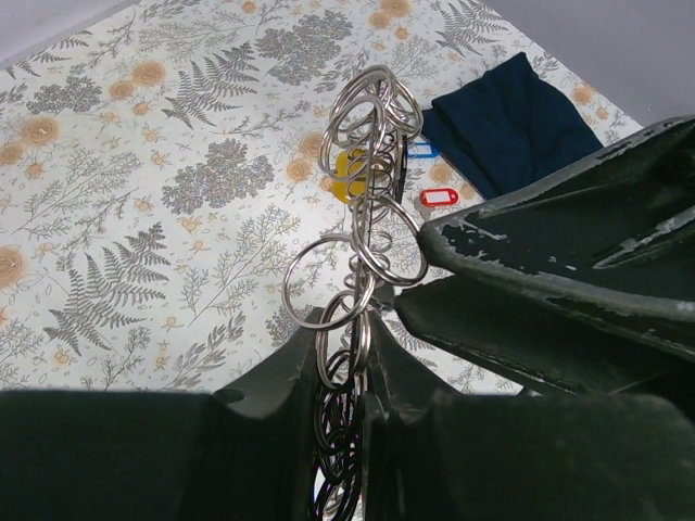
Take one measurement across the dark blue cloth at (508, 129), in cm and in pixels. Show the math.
Real size ≈ 16.8 cm
Edges: (449, 161), (566, 98)
Apparent size = √((566 − 449)² + (161 − 98)²) = 133 px
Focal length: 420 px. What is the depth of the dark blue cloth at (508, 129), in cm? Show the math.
Depth = focal length × real size / apparent size = 420 × 16.8 / 133 = 53.1 cm
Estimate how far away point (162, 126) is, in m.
0.511
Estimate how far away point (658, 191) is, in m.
0.107
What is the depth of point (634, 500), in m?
0.029
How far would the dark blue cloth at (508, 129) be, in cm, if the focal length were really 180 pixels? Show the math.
Depth = focal length × real size / apparent size = 180 × 16.8 / 133 = 22.7 cm
